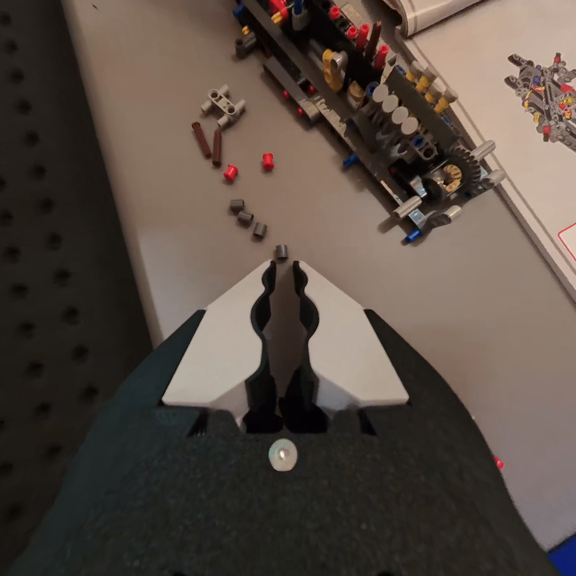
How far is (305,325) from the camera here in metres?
0.109

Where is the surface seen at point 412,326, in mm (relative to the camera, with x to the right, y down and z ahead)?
(78, 24, 150)

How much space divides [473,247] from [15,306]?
27.0 cm

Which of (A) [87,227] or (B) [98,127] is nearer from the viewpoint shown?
(A) [87,227]

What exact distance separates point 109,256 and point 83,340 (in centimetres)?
4.9

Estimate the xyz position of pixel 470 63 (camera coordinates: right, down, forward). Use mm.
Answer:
(128, -158, 170)

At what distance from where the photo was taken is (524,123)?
0.165 meters

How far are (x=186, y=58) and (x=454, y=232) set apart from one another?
0.734ft

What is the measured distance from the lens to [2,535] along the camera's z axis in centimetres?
11.6

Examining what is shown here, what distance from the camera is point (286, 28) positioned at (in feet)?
0.552

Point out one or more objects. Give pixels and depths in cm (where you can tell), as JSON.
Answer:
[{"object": "lego chassis", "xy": [389, 124]}, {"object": "dark grey bush", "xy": [281, 251], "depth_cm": 15.0}]

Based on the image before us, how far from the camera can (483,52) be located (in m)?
0.171

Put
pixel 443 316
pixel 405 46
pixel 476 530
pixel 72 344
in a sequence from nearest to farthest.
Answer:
pixel 476 530 → pixel 72 344 → pixel 443 316 → pixel 405 46

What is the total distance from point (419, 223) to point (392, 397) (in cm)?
12.4

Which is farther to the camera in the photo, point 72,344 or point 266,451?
point 72,344

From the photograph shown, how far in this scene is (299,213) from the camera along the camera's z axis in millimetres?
160

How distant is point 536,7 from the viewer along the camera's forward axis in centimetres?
17.5

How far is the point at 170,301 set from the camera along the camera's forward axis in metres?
0.151
